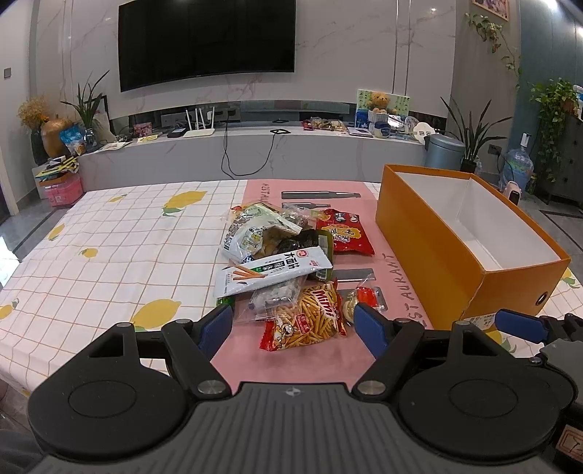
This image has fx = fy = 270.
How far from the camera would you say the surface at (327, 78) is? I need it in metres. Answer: roughly 1.54m
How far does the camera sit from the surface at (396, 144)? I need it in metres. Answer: roughly 1.55m
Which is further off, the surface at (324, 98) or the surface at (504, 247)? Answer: the surface at (324, 98)
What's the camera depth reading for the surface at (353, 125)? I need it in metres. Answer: roughly 1.74m
